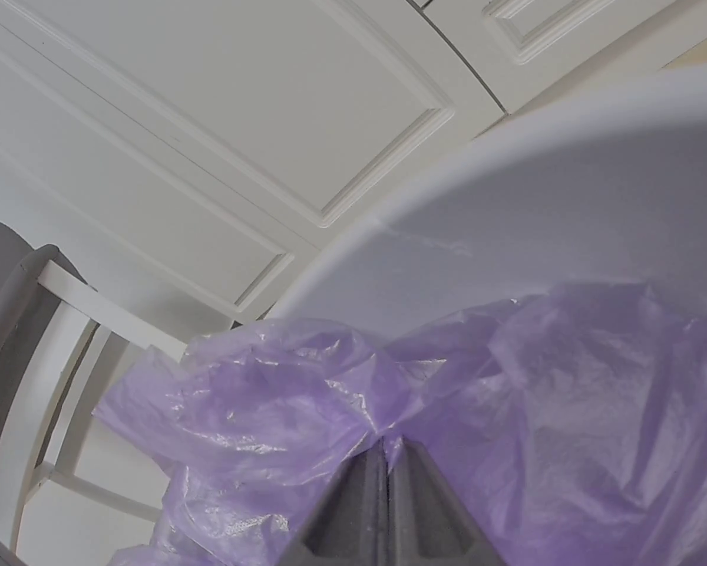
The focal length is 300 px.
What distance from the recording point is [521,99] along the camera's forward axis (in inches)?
13.19

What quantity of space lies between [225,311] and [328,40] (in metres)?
0.695

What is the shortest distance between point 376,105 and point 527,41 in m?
0.216

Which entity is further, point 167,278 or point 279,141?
point 167,278

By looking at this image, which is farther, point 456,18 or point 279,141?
point 279,141

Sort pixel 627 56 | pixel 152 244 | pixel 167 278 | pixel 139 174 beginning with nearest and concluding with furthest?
pixel 627 56 < pixel 139 174 < pixel 152 244 < pixel 167 278

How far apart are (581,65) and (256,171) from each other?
0.510 meters

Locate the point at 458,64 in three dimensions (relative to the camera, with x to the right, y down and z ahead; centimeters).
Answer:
(12.7, -27.8, 32.1)

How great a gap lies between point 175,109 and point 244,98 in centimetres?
12.5

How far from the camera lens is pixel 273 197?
0.519 m

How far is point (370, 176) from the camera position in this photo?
1.533 ft

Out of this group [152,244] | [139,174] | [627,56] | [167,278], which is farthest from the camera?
[167,278]

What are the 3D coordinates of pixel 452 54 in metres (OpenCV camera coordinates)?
(0.118, -0.287, 0.314)

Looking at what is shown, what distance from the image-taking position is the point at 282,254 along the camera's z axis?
2.048ft

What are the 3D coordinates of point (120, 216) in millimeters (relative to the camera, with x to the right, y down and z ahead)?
(-531, -149, 594)

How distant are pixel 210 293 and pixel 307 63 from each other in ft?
1.965

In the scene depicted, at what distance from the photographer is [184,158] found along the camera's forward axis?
1.562 ft

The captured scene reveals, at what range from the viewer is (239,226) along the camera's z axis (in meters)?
0.579

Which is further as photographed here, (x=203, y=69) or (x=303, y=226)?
(x=303, y=226)

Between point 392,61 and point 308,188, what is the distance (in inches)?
9.46

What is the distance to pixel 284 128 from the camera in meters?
0.424

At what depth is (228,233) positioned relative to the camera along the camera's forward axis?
59.5cm

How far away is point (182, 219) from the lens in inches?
22.83
